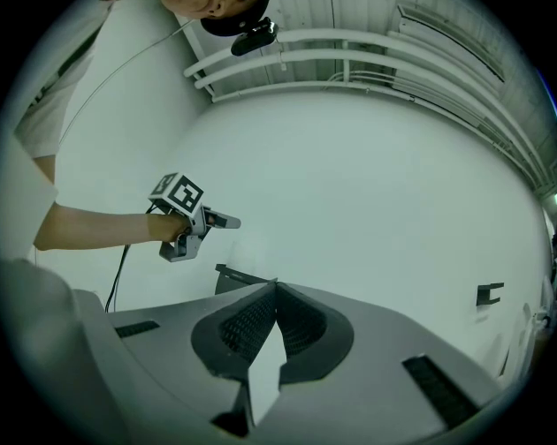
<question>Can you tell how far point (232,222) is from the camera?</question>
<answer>Roughly 30 cm.</answer>
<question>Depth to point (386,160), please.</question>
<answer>Roughly 53 cm.</answer>
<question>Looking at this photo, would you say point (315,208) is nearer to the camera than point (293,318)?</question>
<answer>No.</answer>
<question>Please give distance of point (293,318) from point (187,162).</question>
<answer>Roughly 101 cm.</answer>
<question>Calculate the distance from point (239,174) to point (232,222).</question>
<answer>Roughly 40 cm.</answer>
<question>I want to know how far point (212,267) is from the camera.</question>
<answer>Roughly 47 cm.</answer>
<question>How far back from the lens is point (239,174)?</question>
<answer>Roughly 62 cm.</answer>
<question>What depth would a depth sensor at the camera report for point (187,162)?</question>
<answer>Roughly 74 cm.</answer>
